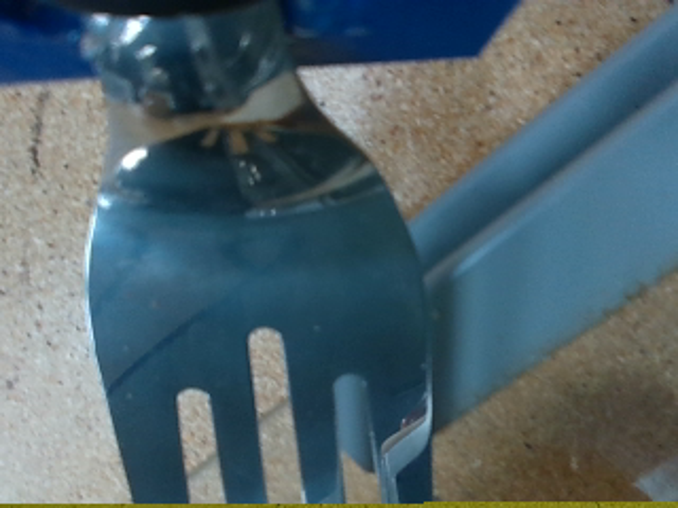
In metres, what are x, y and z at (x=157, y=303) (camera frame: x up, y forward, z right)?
(-0.006, 0.080, -0.024)

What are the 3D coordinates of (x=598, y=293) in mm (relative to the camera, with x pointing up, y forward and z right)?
(-7, 103, 39)

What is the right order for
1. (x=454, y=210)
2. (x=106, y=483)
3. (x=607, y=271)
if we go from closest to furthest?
(x=607, y=271) → (x=454, y=210) → (x=106, y=483)

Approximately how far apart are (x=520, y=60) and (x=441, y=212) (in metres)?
0.04

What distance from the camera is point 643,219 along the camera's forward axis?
0.326 feet

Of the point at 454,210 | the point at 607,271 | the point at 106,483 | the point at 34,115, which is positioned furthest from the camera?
the point at 106,483

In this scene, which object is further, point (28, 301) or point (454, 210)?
point (28, 301)

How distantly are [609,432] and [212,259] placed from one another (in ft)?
0.46

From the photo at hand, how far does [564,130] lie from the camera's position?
135mm

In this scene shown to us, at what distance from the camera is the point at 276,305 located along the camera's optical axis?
0.08 meters

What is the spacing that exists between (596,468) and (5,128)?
7.44 inches

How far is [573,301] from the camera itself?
10.4 cm

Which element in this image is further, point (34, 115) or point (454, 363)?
point (34, 115)

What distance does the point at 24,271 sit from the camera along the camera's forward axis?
192mm

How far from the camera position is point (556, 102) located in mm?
138

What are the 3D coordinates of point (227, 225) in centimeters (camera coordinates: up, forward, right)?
(0.3, 7.9, -1.5)

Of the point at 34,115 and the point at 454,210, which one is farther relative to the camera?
the point at 34,115

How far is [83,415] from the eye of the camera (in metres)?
0.20

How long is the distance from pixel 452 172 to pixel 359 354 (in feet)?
0.30

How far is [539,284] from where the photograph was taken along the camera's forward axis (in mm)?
104

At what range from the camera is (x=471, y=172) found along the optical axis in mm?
143

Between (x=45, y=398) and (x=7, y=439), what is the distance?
2.2 centimetres

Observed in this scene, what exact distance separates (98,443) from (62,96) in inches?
4.14
